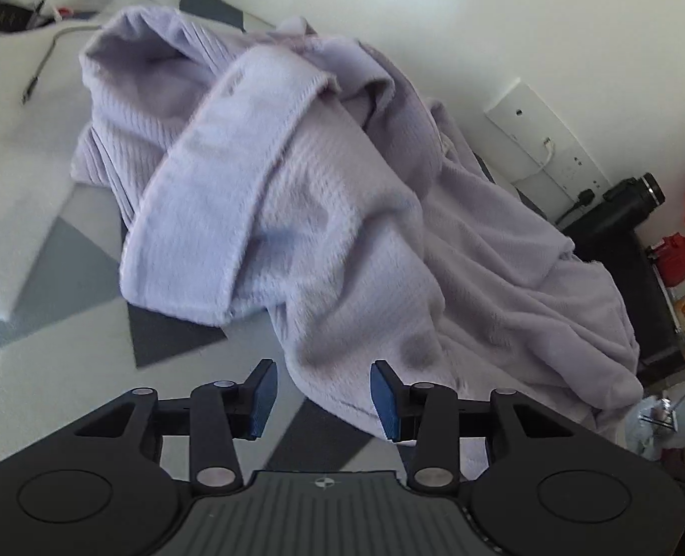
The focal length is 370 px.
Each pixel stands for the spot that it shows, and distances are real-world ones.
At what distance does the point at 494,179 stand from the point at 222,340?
52.9cm

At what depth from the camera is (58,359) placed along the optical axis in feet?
0.46

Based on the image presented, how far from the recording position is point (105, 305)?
167 mm

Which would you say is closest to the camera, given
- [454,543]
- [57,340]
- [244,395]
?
[454,543]

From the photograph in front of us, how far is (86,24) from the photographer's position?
248 millimetres

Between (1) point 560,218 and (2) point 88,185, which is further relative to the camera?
(1) point 560,218

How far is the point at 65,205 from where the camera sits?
0.18m

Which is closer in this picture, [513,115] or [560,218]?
[513,115]

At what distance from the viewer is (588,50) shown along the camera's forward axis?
1.277 feet

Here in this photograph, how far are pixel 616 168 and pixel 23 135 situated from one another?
33.23 inches

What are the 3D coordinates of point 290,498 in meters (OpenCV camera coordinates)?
(-0.008, 0.037, 0.054)

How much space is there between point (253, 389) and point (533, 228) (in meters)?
0.37

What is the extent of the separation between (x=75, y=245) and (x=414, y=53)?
18.75 inches

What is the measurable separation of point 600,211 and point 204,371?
28.39 inches

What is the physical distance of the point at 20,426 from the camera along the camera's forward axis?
11.4cm

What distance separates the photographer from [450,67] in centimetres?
45.8

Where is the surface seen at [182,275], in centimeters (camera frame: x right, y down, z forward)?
(-7.8, -0.1, 17.2)

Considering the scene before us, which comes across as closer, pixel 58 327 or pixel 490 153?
pixel 58 327

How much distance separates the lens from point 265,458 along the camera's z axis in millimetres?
180

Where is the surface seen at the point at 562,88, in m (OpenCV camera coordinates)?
(0.345, -0.294, 0.452)

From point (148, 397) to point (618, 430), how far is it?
0.67 meters

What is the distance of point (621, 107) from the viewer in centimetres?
45.0

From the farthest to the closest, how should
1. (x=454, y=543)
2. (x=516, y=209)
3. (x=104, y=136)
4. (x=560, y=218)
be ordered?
(x=560, y=218), (x=516, y=209), (x=104, y=136), (x=454, y=543)
